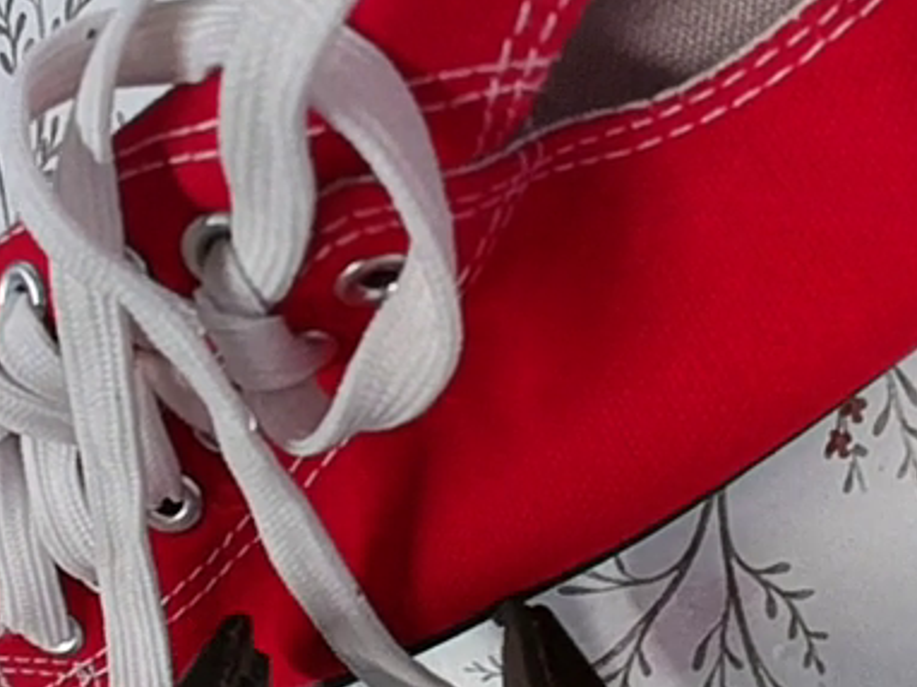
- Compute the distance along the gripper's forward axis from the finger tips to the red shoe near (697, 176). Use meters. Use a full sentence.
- Projected onto the approach axis, the distance from the fingertips to the red shoe near (697, 176) comes to 0.011 meters.
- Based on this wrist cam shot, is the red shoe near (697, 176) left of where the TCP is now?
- No.
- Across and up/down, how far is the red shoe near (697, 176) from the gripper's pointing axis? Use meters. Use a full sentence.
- To line the gripper up with the red shoe near (697, 176) in its own frame, it should move 0.031 meters right and 0.058 meters up.
